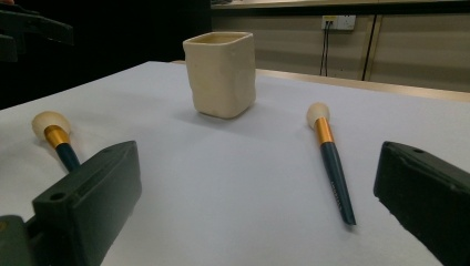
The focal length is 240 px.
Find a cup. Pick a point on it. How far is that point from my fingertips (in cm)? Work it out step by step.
Where the fingertips would meet: at (253, 146), depth ≈ 11.2 cm
Cup: at (220, 52), depth ≈ 29.9 cm
Forward = object depth - fingertip depth = 29.9 - 11.2 = 18.7 cm
Right of the fingertips ≈ -2.7 cm
Down from the fingertips ≈ -10.6 cm
Total distance = sqrt(forward^2 + right^2 + down^2) = sqrt(18.7^2 + (-2.7)^2 + (-10.6)^2) = 21.7 cm
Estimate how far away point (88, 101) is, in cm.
46.9
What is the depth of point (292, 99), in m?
0.40
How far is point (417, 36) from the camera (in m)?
1.19
